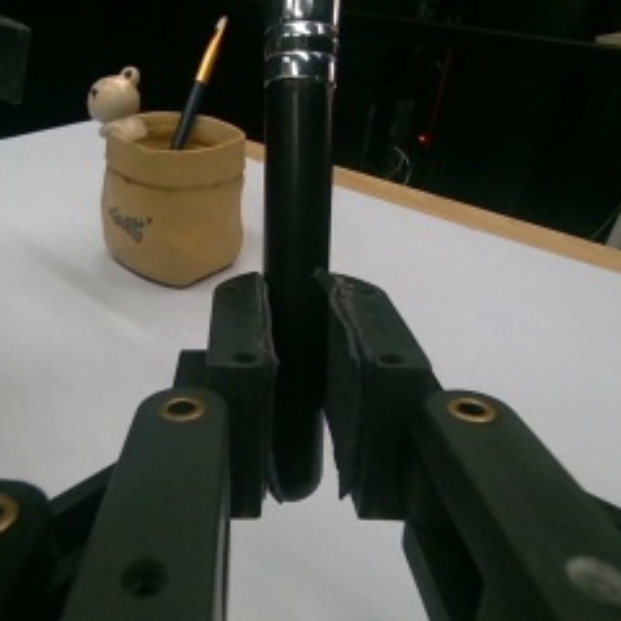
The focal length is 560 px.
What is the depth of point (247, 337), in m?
0.07
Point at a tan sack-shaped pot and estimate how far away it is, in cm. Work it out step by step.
Location: (172, 190)
Endpoints: (102, 197), (239, 201)
Apparent size = sqrt((239 - 102)^2 + (201 - 197)^2) = 137 px
Physical size ≈ 7.6 cm
Depth = focal length * physical size / apparent size = 560 * 7.6 / 137 = 31.1 cm
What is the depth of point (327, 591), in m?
0.17
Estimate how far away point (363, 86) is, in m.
1.50
